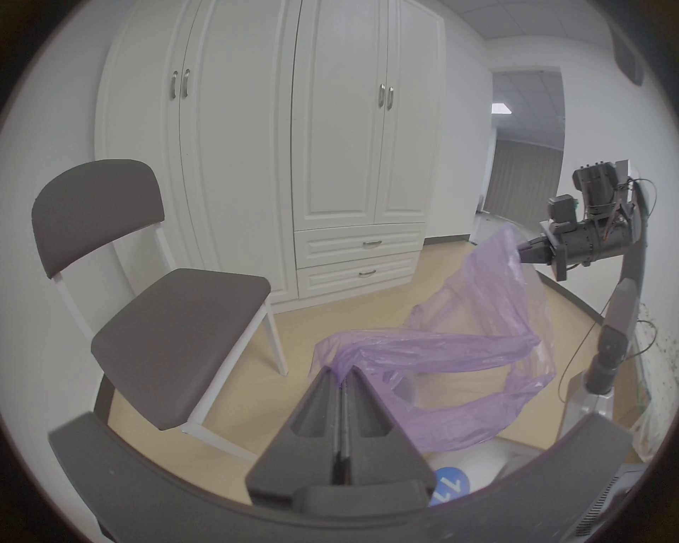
I'm trying to tell which is farther from the camera, the spot at <179, 191> or the spot at <222, 356>.
Answer:
spot at <179, 191>
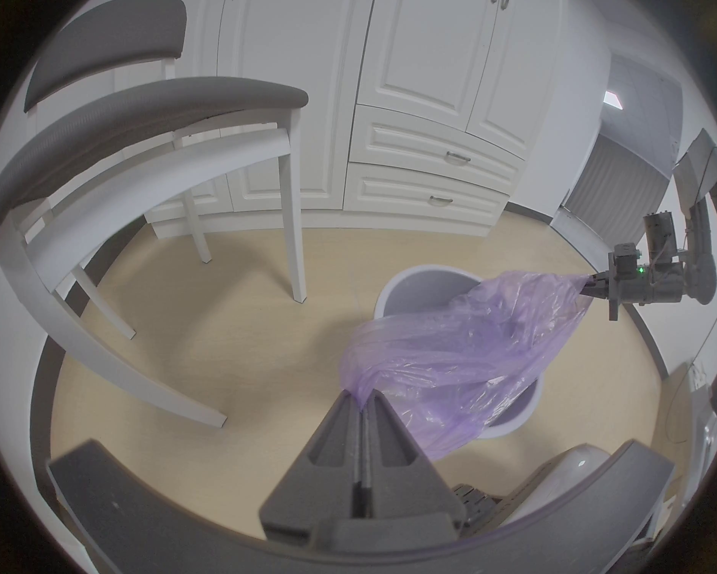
I'm trying to tell which is farther from the camera, the spot at <220, 132> or the spot at <384, 244>.
Answer:
spot at <384, 244>
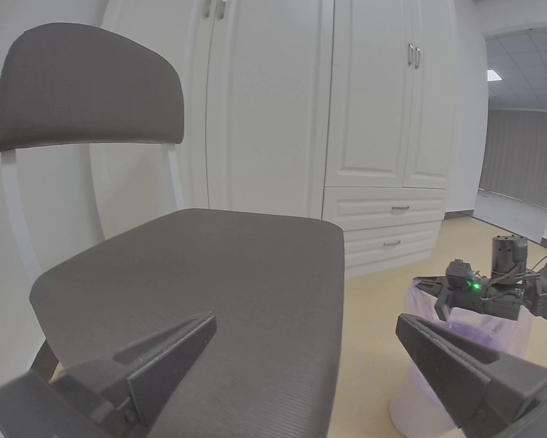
I'm trying to tell which is farther from the camera, the spot at <463, 208> or the spot at <258, 83>.
Answer:
spot at <463, 208>
